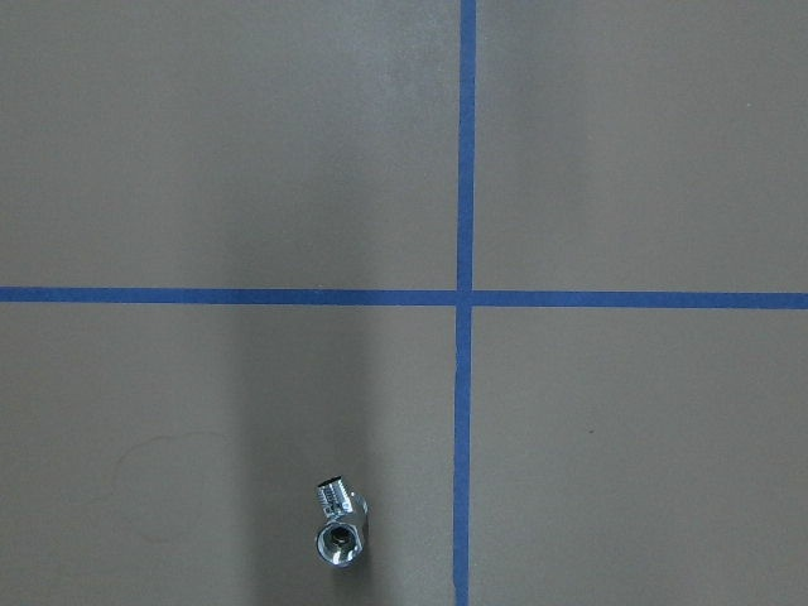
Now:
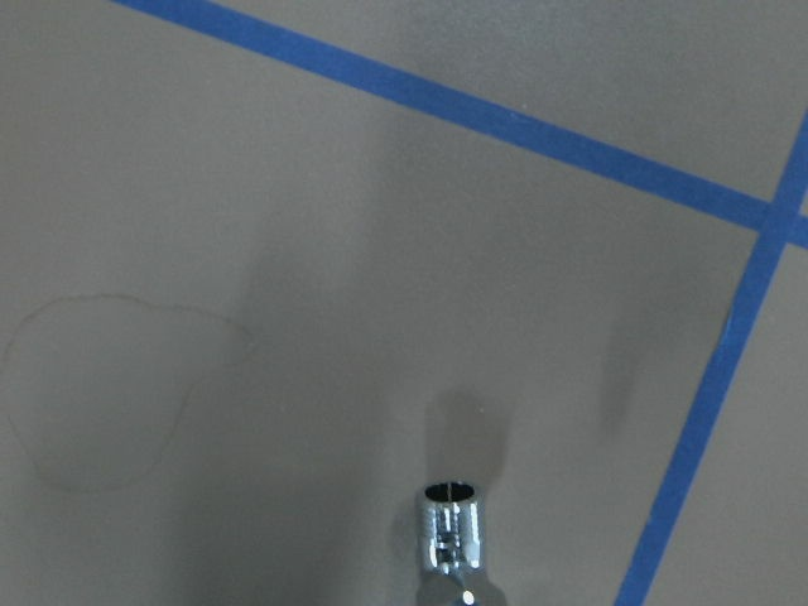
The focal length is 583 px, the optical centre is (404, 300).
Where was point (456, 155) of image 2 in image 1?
[296, 319]
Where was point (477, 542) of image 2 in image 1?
[348, 499]
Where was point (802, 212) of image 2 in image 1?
[473, 288]
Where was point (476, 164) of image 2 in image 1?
[307, 319]
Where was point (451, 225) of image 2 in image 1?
[305, 352]
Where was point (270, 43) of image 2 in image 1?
[194, 297]
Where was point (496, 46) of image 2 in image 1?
[298, 262]
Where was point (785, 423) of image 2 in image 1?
[508, 395]
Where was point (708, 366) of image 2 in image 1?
[457, 379]
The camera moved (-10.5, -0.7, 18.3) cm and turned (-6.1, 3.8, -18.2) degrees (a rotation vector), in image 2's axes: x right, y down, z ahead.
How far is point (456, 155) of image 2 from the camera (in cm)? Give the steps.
Same point in image 1: (296, 319)
Lens distortion: small
Without the rotation = (296, 319) rotated by (6.1, -3.8, 18.2) degrees = (265, 216)
Disparity in x = 265 − 456 = -191 px
Pixels from centre = 265 − 404 = -139 px
Depth = (focal length × move right − pixels from centre × move ahead) / disparity = (583 × (-10.5) − (-139) × 18.3) / (-191) = (-6121.5 − (-2543.7)) / (-191) = -3577.8 / (-191) = 18.7 cm
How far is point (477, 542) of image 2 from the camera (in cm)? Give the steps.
Same point in image 1: (348, 499)
Lens distortion: small
Without the rotation = (348, 499) rotated by (6.1, -3.8, 18.2) degrees = (262, 402)
Disparity in x = 262 − 477 = -215 px
Pixels from centre = 262 − 404 = -142 px
Depth = (focal length × move right − pixels from centre × move ahead) / disparity = (583 × (-10.5) − (-142) × 18.3) / (-215) = (-6121.5 − (-2598.6)) / (-215) = -3522.9 / (-215) = 16.4 cm
